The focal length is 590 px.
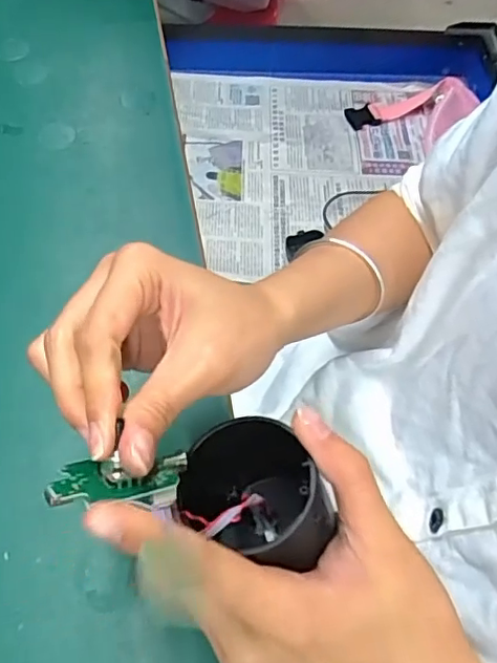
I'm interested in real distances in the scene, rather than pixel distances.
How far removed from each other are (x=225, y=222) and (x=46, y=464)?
0.47m

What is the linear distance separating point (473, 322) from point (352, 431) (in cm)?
13.3

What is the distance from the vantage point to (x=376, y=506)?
0.762 feet

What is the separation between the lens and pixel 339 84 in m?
0.88

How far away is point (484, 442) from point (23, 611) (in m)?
0.24

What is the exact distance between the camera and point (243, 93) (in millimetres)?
851

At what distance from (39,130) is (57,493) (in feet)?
1.11

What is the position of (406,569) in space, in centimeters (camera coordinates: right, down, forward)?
(5.4, 8.2, 23.2)

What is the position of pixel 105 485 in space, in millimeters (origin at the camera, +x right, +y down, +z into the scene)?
(-50, 52, 213)

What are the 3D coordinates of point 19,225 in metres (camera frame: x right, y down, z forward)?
(-0.163, -0.076, 0.402)

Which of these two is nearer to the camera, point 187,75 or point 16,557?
point 16,557

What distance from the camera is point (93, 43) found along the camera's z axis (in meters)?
0.50

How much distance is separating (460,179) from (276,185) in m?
0.45

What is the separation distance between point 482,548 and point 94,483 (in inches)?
7.59

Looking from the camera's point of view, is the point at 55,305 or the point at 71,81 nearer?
the point at 55,305

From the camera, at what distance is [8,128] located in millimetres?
444

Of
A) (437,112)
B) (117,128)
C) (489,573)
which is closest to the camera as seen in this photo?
(489,573)

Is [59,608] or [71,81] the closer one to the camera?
[59,608]

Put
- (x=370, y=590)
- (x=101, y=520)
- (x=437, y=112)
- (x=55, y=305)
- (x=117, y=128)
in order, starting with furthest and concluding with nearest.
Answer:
(x=437, y=112)
(x=117, y=128)
(x=55, y=305)
(x=370, y=590)
(x=101, y=520)

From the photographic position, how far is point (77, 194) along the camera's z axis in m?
0.42

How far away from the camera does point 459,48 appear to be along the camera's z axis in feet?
2.79

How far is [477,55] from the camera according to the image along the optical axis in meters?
0.85

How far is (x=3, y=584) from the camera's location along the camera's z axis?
0.31m
